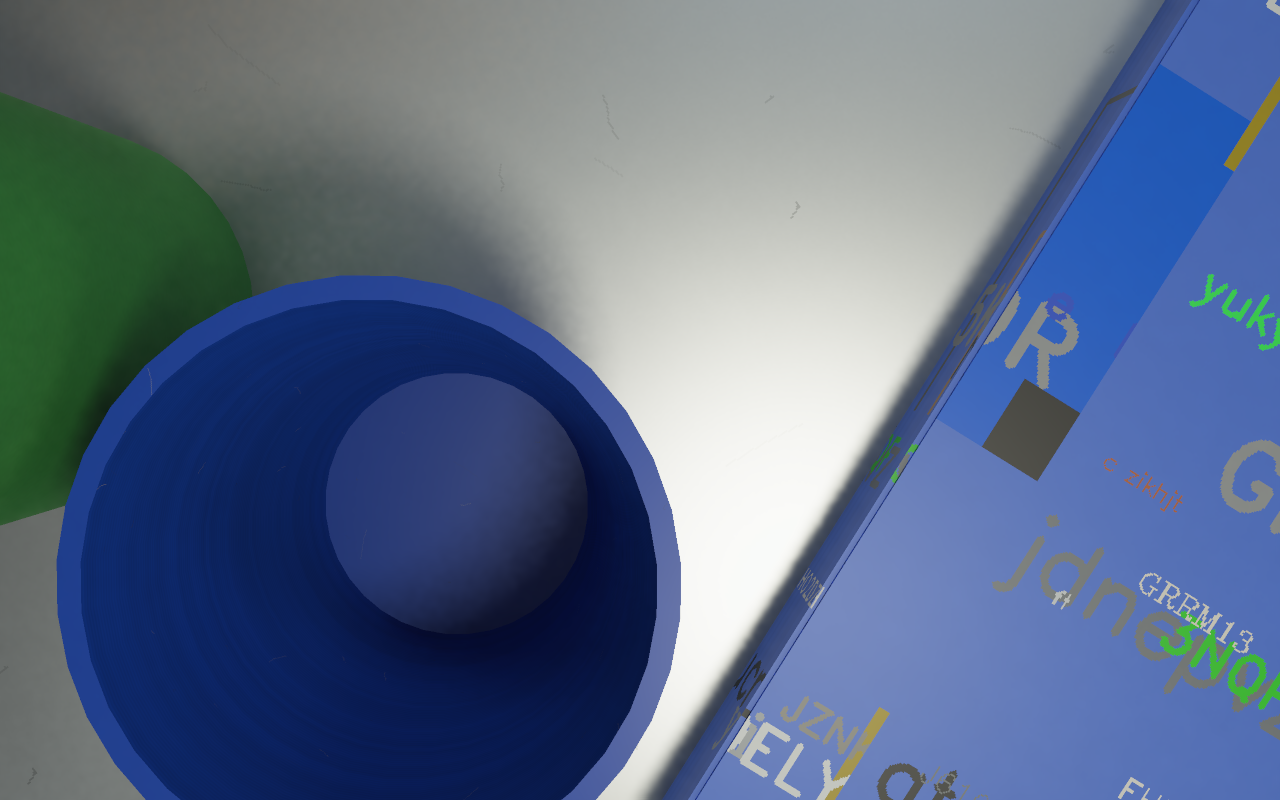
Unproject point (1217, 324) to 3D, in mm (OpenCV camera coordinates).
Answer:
(99, -13, 235)

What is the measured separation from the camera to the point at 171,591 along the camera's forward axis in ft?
0.632

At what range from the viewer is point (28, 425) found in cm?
16.8

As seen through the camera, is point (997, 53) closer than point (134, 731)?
No

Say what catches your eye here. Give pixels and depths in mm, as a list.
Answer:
- cup (368, 557): 253 mm

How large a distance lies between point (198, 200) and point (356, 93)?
0.035 meters

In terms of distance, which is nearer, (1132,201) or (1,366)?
(1,366)

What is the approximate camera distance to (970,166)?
0.254 meters

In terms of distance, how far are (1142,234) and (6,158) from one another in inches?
6.95

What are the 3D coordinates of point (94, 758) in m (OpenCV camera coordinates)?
(-0.103, 0.068, 0.259)

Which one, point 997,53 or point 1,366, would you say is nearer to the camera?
point 1,366

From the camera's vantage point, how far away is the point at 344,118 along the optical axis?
253 mm

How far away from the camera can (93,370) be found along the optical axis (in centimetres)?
18.3

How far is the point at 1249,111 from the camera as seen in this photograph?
0.233 m

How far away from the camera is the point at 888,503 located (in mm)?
236

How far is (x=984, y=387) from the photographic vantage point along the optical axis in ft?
0.771

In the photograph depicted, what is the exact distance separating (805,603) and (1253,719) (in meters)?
0.080

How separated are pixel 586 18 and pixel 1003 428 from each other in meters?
0.106
